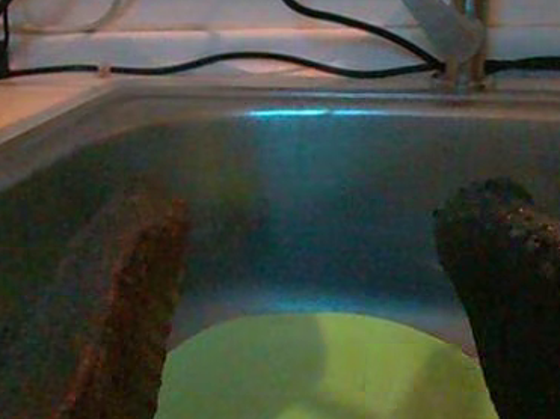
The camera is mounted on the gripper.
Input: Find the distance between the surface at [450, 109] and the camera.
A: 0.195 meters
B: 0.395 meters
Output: B: 0.395 meters
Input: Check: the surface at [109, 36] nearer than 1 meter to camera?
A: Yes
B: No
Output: A: Yes
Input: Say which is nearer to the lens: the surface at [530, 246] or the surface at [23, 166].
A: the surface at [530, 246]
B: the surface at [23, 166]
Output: A: the surface at [530, 246]
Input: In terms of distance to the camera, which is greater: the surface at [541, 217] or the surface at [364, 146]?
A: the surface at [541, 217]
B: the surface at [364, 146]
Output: B: the surface at [364, 146]
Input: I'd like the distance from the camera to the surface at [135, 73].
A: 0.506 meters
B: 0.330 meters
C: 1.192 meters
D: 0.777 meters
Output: A: 0.506 meters
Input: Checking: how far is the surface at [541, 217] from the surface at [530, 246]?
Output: 0.006 meters
